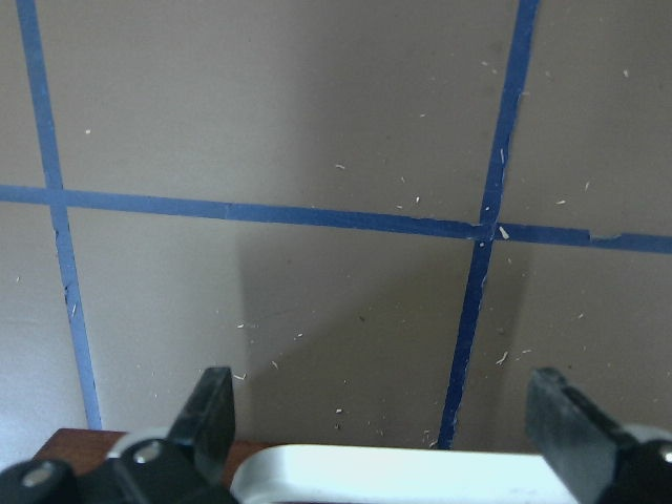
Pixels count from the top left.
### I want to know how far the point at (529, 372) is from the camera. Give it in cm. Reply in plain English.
That's 29.6 cm.

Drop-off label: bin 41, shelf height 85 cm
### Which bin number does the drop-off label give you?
The label gives bin 41.

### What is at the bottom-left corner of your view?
A black gripper finger with screws.

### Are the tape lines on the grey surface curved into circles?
No, they're straight.

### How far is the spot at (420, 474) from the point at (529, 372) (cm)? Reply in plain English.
It's about 15.7 cm.

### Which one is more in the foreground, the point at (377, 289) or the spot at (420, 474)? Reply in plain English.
It's the spot at (420, 474).

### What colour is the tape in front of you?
The tape is blue.

